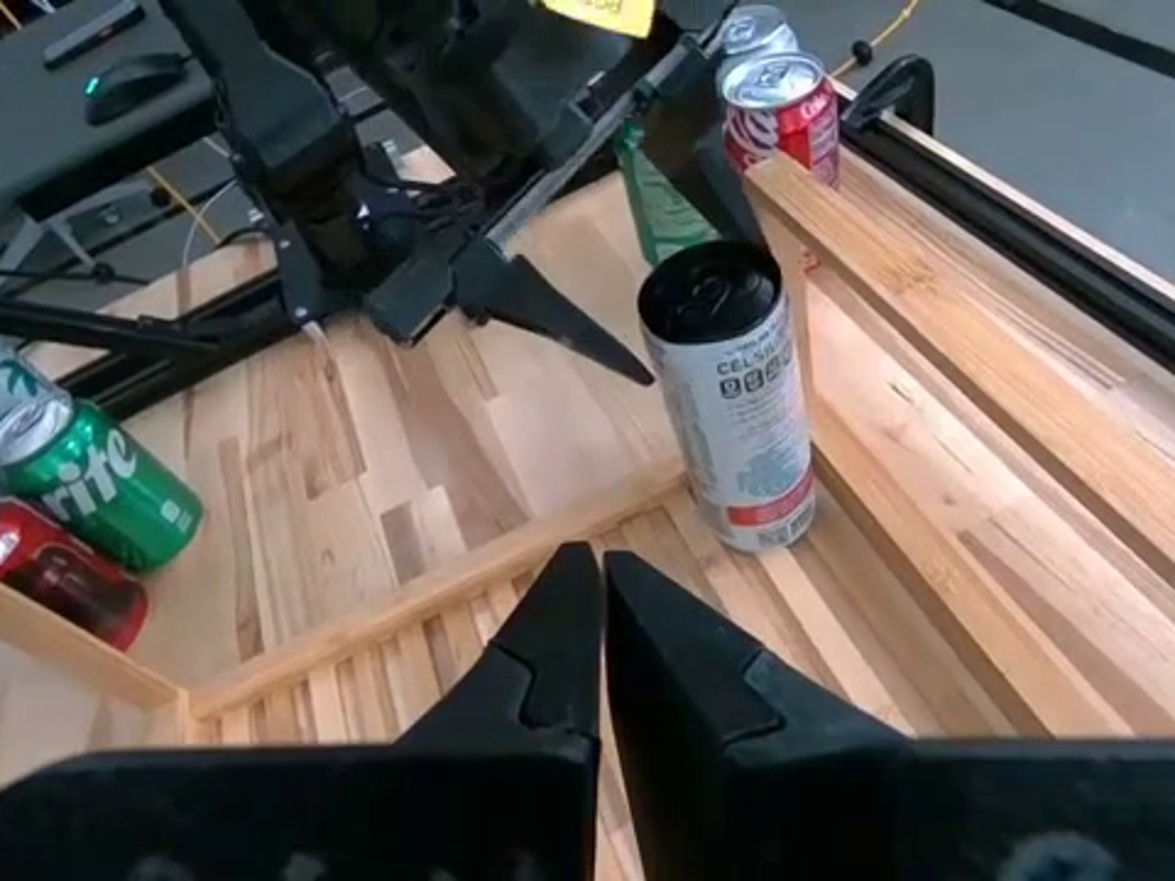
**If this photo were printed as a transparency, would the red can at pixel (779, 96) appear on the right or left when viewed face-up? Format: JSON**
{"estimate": "right"}

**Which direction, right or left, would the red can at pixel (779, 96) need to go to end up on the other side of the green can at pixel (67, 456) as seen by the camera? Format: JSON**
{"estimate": "left"}

